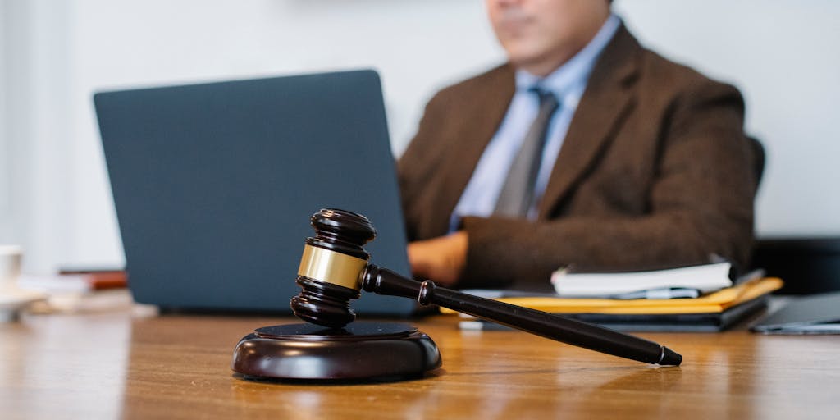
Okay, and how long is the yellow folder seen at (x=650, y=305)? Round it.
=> 12 inches.
